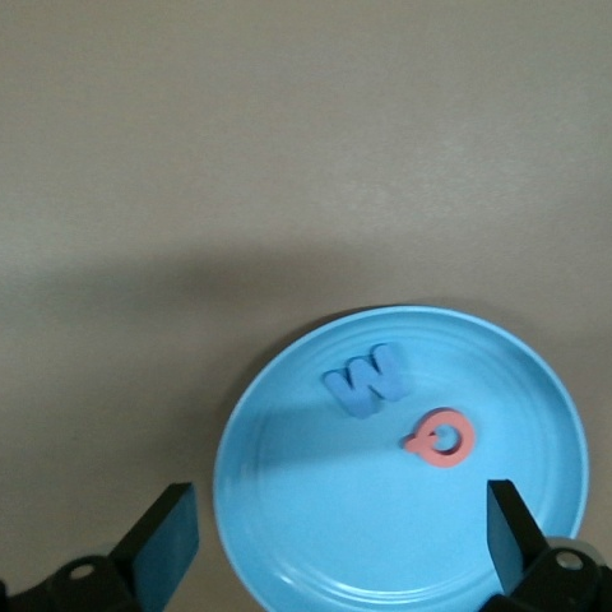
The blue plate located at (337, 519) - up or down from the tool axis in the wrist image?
Down
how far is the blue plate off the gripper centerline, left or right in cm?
1.0 cm left
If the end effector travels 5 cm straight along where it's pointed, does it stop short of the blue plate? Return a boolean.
True
